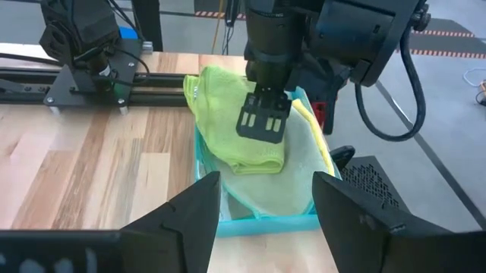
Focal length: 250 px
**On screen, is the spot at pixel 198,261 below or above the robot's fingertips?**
Below.

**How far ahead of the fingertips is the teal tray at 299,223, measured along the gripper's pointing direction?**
Around 15.3 centimetres.

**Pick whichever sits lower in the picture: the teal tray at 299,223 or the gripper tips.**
The teal tray at 299,223.

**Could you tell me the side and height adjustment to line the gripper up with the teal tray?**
Right: 5.8 centimetres and down: 14.9 centimetres.

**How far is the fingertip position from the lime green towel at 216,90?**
Around 27.4 centimetres.

